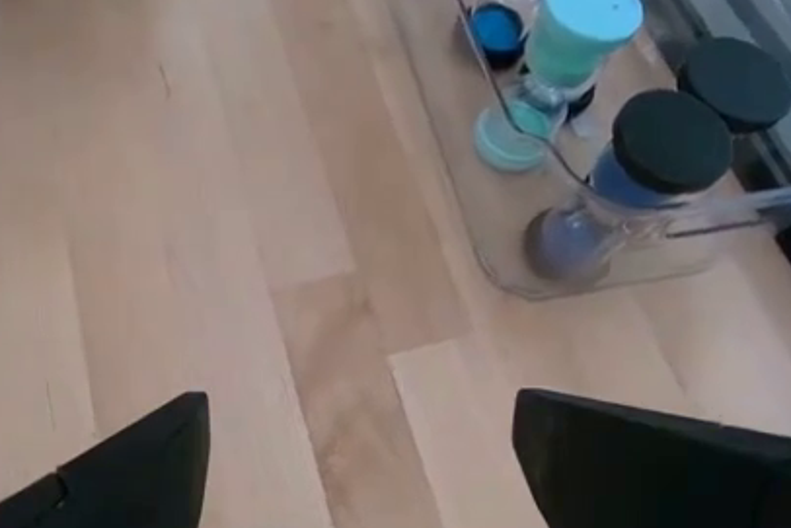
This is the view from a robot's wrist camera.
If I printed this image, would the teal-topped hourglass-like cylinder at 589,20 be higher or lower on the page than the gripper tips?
The teal-topped hourglass-like cylinder at 589,20 is higher in the image.

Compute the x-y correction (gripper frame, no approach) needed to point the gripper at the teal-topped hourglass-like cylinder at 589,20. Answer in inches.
Go 4.3 inches right and 3.1 inches up.

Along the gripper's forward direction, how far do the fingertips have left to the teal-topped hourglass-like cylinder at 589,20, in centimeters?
20.5 centimeters in the pointing direction.

